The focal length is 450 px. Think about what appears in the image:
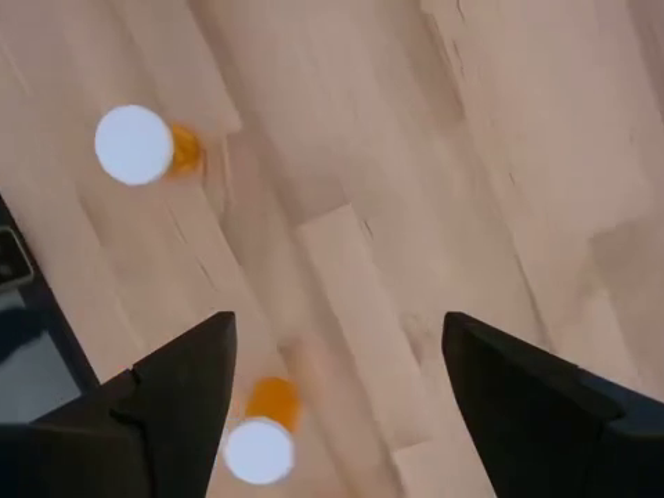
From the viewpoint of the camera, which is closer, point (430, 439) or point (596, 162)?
point (596, 162)

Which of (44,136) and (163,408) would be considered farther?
(44,136)

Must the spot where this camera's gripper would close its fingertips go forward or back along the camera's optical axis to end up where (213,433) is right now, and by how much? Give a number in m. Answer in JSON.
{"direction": "back", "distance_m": 0.022}

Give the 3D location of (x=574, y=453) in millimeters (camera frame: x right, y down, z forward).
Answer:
(35, 29, 66)

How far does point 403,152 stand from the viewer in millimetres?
311

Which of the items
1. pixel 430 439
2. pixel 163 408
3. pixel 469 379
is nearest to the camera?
pixel 163 408

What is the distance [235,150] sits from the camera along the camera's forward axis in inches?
12.39

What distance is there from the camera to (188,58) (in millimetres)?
305

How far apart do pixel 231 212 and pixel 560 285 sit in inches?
9.31

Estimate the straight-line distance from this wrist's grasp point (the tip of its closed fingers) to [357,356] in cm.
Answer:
23.7

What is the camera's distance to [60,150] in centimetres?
32.0

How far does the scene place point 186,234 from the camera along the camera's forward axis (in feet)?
1.074

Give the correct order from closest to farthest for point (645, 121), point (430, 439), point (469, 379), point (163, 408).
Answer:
1. point (163, 408)
2. point (469, 379)
3. point (645, 121)
4. point (430, 439)

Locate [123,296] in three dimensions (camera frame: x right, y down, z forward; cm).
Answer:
(-16.1, 3.7, 33.8)

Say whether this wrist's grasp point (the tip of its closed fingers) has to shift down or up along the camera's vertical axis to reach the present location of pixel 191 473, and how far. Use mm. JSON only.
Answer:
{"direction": "down", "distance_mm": 20}

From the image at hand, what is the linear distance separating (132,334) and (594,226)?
13.54 inches

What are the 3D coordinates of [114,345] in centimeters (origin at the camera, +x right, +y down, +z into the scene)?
(-17.3, 7.6, 34.6)

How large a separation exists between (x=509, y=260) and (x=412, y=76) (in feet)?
0.464

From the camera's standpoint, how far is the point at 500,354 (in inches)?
3.31

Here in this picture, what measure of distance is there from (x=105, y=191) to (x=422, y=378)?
0.273 m

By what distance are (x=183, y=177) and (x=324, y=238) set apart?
0.364 feet

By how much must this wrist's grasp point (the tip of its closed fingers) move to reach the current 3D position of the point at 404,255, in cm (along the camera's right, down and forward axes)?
(4.8, -1.5, 21.4)

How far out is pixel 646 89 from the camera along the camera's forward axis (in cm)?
29.7

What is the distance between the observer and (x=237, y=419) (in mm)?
352

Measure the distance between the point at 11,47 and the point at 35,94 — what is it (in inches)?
1.42

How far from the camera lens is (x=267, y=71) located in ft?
0.999

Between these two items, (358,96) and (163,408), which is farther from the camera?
(358,96)
